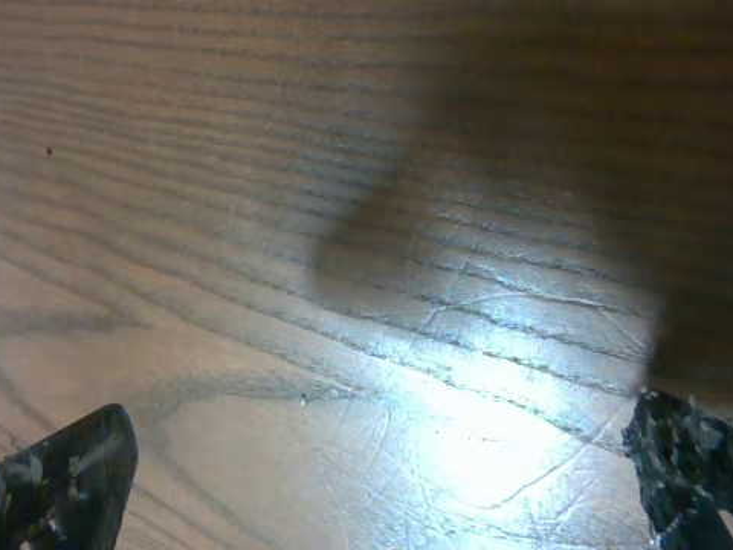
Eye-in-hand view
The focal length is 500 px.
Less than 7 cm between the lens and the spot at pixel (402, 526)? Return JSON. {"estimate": false}
